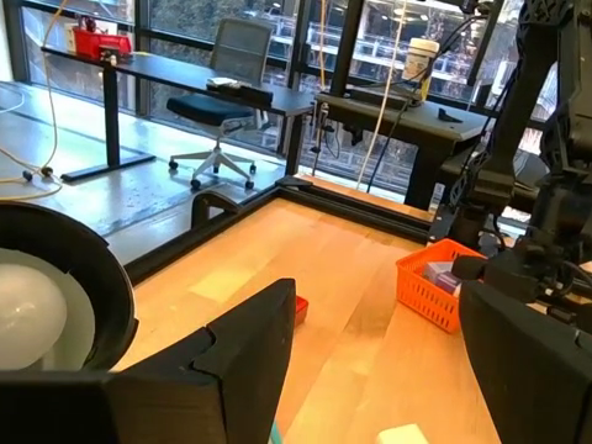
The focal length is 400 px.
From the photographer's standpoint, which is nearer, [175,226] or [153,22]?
[175,226]

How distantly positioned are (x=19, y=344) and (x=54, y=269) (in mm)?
60

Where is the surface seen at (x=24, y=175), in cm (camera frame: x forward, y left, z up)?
(258.2, 162.8, 27.8)

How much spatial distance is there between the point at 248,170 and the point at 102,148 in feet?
3.614

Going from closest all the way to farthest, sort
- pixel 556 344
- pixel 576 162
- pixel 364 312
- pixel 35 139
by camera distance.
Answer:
pixel 556 344 → pixel 576 162 → pixel 364 312 → pixel 35 139

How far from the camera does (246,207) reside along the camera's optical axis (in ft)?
2.277

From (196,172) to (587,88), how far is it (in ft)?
9.082

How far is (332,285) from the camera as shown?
1.791 feet

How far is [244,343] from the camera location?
0.071 metres

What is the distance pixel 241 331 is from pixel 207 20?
3.892m

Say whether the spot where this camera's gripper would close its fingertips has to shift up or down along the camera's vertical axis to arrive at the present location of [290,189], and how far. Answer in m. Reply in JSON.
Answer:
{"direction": "up", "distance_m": 0.085}

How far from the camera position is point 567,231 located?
0.377 metres

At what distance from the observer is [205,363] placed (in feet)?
0.210

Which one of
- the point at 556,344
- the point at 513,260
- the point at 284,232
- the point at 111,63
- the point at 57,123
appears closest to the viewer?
the point at 556,344

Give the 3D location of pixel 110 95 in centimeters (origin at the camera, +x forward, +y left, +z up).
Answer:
(259.8, 113.6, 78.1)

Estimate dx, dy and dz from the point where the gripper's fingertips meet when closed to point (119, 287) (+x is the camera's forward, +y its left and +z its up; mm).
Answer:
(154, 132, -21)

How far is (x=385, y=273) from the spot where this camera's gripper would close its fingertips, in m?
0.509

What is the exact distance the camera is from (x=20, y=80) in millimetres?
4069

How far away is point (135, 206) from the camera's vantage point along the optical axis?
246.8cm

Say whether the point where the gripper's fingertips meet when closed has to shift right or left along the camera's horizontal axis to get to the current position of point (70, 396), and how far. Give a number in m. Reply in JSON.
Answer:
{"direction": "left", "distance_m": 0.042}

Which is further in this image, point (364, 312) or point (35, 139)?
point (35, 139)

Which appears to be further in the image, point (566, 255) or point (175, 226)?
point (175, 226)

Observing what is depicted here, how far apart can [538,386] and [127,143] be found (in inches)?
142.39

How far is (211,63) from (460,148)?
8.020 feet

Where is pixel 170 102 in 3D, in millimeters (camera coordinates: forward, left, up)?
(2781, 828, 797)

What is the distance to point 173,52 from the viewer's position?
142.77 inches

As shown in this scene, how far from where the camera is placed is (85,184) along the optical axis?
8.626 feet
